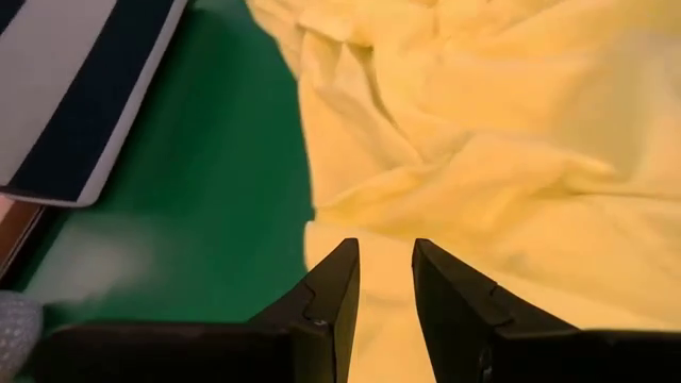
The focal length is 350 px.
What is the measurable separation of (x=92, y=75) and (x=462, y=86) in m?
0.387

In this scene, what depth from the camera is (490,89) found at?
22.7 centimetres

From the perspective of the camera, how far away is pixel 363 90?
268mm

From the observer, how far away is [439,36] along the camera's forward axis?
10.69 inches

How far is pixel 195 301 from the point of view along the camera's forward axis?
0.286 m

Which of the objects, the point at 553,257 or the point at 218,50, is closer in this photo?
the point at 553,257

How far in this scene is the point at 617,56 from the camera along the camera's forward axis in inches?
7.34

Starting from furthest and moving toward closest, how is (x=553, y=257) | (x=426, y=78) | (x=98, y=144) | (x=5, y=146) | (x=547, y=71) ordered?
(x=98, y=144) → (x=5, y=146) → (x=426, y=78) → (x=547, y=71) → (x=553, y=257)

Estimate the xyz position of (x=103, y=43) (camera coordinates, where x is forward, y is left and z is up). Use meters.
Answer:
(0.381, 0.268, 0.170)

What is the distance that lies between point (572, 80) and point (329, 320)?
0.219 metres

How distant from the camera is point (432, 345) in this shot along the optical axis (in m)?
0.085

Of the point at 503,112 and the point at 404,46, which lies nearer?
the point at 503,112

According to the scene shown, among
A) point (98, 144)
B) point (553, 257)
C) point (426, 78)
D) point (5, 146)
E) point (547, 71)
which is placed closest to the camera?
point (553, 257)

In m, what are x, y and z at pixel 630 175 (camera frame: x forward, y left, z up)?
(0.156, -0.131, 0.009)

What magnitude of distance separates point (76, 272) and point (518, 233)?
1.428 ft

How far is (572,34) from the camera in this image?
22.0 cm

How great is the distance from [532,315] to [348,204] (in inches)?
7.43

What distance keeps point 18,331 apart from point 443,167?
41.1 cm

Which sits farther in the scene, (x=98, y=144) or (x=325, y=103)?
(x=98, y=144)

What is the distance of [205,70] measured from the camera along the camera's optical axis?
42.7cm

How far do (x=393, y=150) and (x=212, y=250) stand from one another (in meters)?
0.179

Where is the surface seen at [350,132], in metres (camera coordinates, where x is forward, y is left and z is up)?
(0.275, -0.006, 0.050)

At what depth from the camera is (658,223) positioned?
0.149 metres
